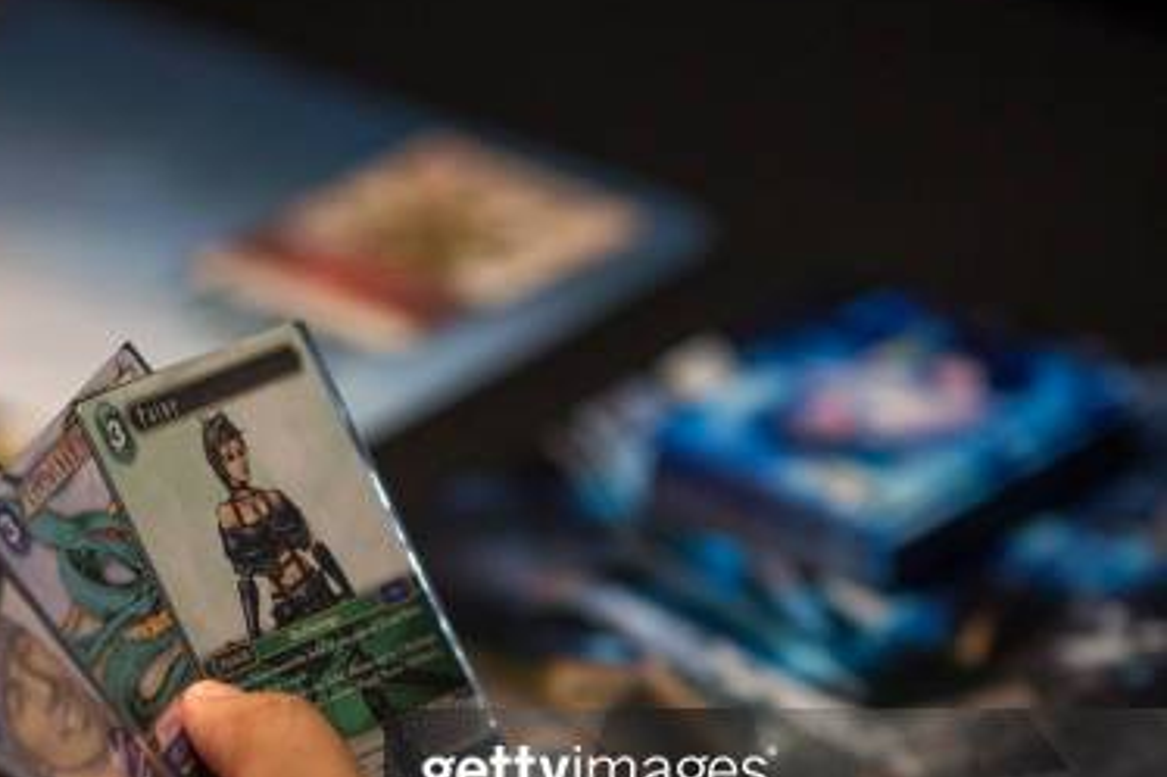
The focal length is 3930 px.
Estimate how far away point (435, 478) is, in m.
0.847
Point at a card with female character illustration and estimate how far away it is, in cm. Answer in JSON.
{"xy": [279, 538], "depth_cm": 63.7}
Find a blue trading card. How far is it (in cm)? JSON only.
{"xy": [884, 435], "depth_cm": 82.5}
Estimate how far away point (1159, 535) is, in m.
0.812
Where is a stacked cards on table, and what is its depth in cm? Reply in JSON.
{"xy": [837, 516], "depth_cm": 80.0}
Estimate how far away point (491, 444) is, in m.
0.860
